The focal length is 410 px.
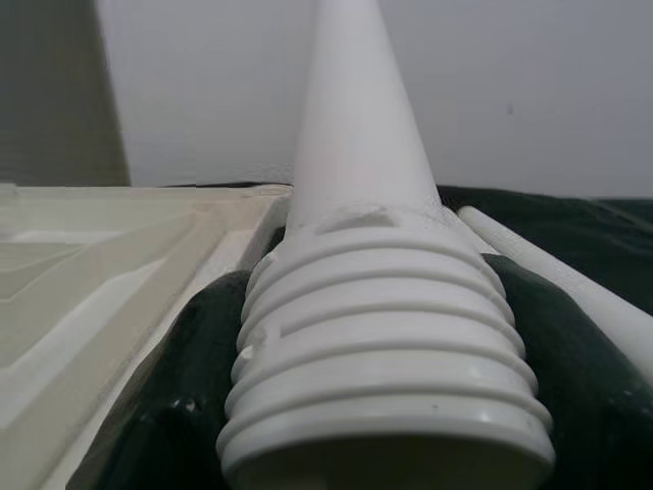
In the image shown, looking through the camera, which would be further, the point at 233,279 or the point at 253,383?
the point at 233,279

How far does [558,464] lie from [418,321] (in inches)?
1.18

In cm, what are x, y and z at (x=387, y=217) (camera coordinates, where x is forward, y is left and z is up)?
(6.3, -0.9, 0.3)

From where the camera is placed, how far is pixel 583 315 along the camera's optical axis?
0.209ft

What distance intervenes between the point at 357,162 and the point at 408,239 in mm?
25

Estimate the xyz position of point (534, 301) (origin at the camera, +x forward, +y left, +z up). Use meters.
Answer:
(0.067, -0.034, -0.010)

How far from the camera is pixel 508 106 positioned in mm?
539

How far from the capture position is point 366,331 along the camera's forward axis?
0.054 meters

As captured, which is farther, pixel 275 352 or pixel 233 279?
pixel 233 279

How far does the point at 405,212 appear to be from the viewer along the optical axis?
2.61 inches

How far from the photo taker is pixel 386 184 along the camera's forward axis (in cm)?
7.6

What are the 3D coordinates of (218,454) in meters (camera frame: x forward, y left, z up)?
(0.057, 0.015, -0.030)

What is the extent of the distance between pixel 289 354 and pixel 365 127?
54 mm

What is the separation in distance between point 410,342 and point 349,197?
30mm

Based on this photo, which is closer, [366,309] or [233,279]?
[366,309]

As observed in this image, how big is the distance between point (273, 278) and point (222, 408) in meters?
0.020

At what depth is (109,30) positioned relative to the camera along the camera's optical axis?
0.519m

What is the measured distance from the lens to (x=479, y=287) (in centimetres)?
6.1

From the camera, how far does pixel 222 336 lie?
6.5 centimetres

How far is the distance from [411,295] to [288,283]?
0.72 inches

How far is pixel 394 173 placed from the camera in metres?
0.079
